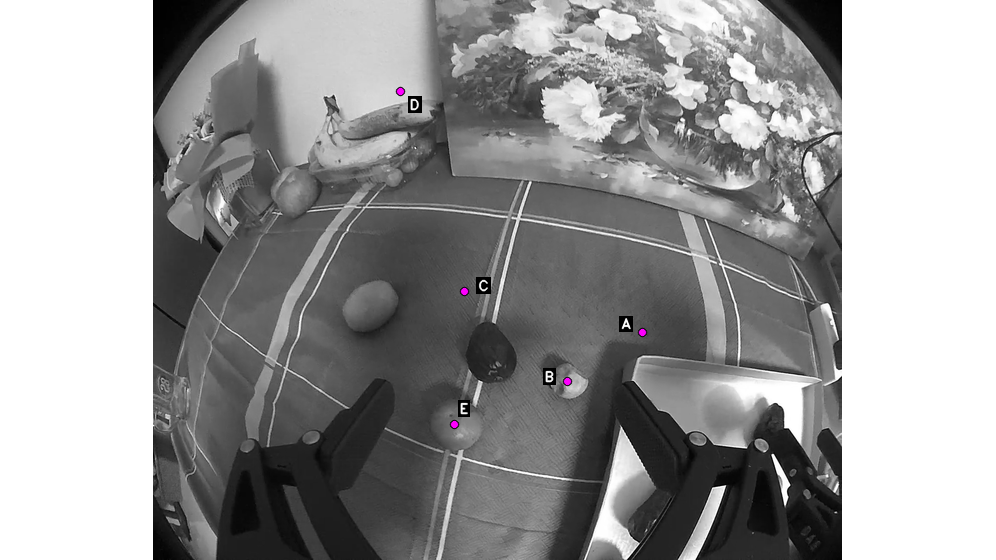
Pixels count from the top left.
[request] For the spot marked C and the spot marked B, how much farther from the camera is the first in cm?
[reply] 5.8 cm
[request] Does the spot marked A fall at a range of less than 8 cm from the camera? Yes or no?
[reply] no
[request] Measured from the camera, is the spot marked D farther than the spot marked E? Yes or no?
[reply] yes
